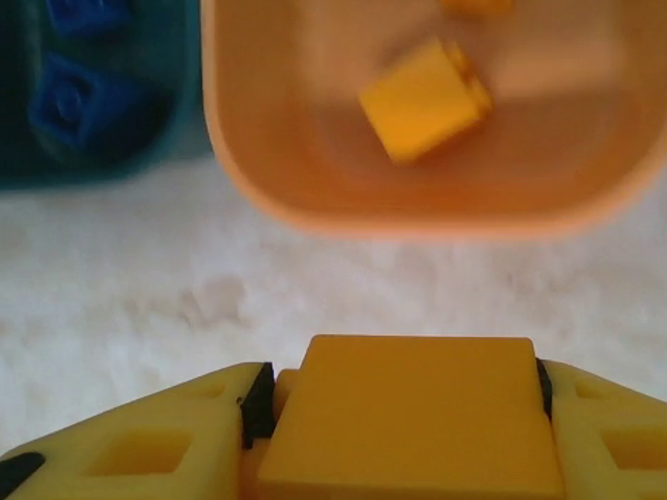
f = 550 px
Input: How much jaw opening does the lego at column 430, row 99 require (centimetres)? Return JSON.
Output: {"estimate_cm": 4.3}
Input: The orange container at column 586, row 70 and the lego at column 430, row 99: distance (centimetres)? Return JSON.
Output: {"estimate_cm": 6.8}
